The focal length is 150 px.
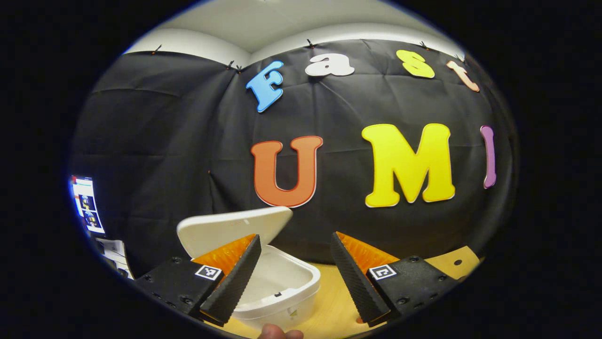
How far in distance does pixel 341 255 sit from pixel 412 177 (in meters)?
0.43

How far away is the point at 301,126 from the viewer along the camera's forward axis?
1.828ft

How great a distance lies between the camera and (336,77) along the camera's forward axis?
506 millimetres

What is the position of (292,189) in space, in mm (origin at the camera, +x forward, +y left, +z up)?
(541, 27, -67)

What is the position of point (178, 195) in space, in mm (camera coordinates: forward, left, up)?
(552, 596, -124)

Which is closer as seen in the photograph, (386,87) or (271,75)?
(386,87)

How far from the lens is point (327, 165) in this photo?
501 mm

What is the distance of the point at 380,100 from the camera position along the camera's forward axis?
1.428 feet

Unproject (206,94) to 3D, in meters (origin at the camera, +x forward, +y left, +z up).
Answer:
(0.636, 0.543, 0.515)

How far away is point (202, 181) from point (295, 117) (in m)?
0.58

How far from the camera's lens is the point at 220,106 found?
0.71m

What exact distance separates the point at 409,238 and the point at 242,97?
41.92 inches

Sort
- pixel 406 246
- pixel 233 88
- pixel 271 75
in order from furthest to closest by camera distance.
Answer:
pixel 233 88, pixel 271 75, pixel 406 246

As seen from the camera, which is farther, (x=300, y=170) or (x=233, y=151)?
(x=233, y=151)

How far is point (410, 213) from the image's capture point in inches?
14.68

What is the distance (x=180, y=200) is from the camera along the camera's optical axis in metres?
0.56

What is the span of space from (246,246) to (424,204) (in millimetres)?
513

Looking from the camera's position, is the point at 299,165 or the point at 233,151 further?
the point at 233,151

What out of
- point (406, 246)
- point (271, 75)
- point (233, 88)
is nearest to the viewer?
point (406, 246)

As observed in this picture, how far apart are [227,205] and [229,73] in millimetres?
957

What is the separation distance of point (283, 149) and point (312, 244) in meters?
0.43

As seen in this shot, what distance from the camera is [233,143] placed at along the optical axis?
0.66 metres

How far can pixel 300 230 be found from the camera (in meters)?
0.53
